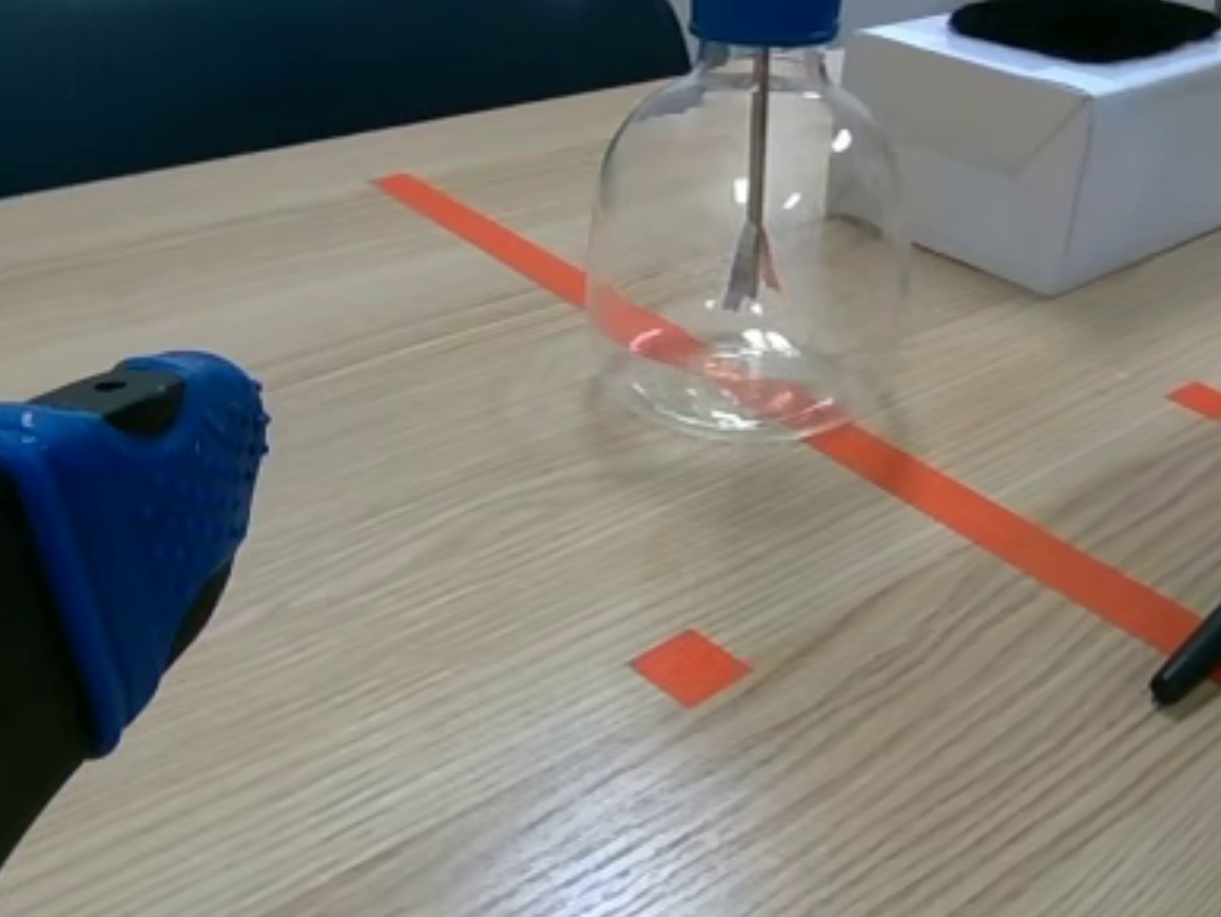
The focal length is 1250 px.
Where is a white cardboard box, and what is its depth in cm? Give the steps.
Position in the image: (1054, 169)
Endpoints: (1063, 290), (1070, 65)
Span in the image = sqrt((1070 - 1063)^2 + (290 - 65)^2) = 225 px
True span ≈ 8.0 cm
Depth = focal length * true span / span in the image = 1250 * 8.0 / 225 = 44.4 cm
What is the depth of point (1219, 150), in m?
0.492
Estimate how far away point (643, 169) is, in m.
0.340
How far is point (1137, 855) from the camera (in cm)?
23.3
